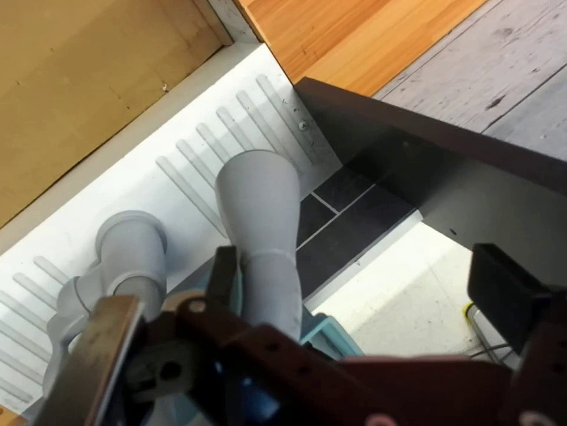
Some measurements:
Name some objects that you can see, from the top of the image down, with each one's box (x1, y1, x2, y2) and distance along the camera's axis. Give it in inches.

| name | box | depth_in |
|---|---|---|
| black panel | [296, 186, 415, 298] | 11.3 |
| gray plastic pipe | [43, 211, 167, 395] | 11.2 |

